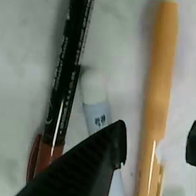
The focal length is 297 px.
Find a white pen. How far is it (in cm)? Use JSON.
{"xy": [95, 102], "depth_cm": 14.3}
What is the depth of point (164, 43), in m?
0.14
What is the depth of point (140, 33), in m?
0.14
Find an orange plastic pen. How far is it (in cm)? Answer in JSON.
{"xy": [156, 95], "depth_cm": 14.5}
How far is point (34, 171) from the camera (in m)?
0.15
